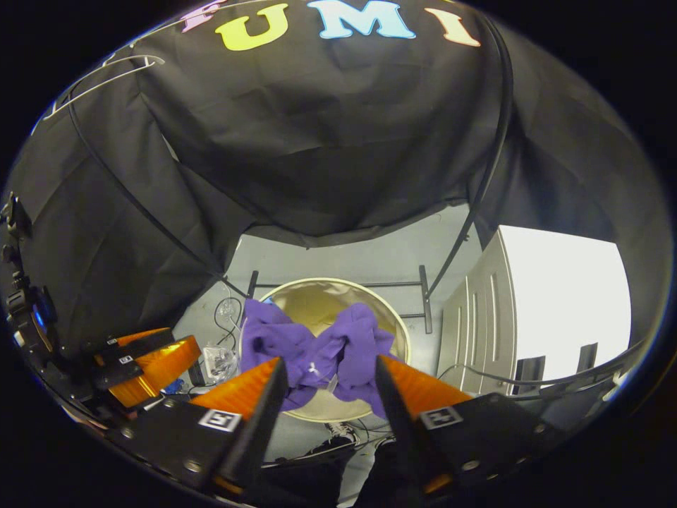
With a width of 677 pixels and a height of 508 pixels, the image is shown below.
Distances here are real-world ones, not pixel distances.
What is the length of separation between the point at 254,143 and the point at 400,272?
2.790ft

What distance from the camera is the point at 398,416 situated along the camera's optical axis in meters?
0.08

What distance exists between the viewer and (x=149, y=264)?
2.402ft

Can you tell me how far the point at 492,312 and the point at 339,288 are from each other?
0.36 m

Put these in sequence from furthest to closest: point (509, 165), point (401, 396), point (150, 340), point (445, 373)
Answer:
point (509, 165), point (445, 373), point (150, 340), point (401, 396)

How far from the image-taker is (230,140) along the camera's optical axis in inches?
29.51

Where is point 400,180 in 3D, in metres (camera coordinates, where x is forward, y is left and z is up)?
(0.859, -0.257, 0.340)

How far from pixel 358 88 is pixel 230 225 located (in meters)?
0.95

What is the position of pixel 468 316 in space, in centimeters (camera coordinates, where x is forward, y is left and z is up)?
(50.1, -34.3, -18.2)

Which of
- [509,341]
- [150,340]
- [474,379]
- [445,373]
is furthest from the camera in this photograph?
[445,373]

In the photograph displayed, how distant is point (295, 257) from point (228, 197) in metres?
0.51

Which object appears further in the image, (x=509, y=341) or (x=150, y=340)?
(x=509, y=341)

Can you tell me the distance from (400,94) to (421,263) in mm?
763

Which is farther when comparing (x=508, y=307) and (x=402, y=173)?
(x=402, y=173)

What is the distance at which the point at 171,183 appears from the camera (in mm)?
798

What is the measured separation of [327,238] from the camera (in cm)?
108.2

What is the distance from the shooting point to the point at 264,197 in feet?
3.28

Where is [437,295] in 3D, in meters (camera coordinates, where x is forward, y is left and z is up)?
(0.813, -0.390, -0.181)

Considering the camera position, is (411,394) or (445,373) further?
(445,373)

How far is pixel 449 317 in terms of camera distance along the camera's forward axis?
0.66m

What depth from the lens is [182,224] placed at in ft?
2.86

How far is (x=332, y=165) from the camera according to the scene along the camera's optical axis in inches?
32.56

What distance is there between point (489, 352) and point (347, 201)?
0.82m
